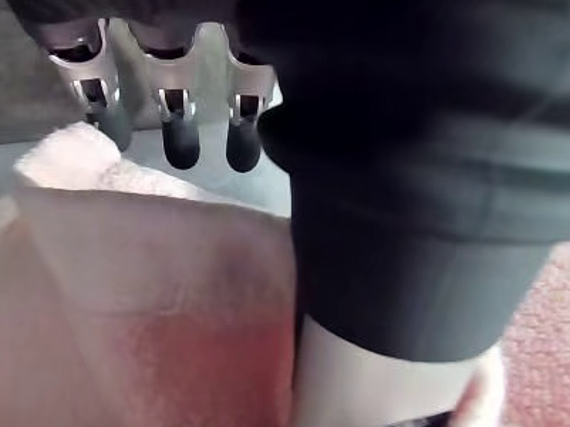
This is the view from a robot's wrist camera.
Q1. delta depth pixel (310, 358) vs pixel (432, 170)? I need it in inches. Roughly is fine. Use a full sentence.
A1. Measured from the camera, pixel (310, 358) sits behind pixel (432, 170) by 1 inch.

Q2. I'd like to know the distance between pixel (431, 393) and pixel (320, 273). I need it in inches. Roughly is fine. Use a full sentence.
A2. The straight-line distance between pixel (431, 393) and pixel (320, 273) is 1 inch.

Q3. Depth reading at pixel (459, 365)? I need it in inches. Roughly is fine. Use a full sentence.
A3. From where the picture was taken, pixel (459, 365) is about 3 inches away.

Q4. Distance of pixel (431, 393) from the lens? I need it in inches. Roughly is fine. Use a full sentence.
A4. The camera's distance to pixel (431, 393) comes out to 3 inches.

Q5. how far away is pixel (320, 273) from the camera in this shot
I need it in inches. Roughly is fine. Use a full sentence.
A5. The camera's distance to pixel (320, 273) comes out to 3 inches.

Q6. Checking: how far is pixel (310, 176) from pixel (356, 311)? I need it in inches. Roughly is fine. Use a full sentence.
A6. The distance separating pixel (310, 176) and pixel (356, 311) is roughly 1 inch.

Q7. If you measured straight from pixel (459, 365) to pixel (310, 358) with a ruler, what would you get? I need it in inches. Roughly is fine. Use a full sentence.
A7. A string stretched from pixel (459, 365) to pixel (310, 358) would measure 1 inch.

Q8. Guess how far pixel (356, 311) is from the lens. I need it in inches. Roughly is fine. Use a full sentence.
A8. From the viewpoint of this photo, pixel (356, 311) is 3 inches away.

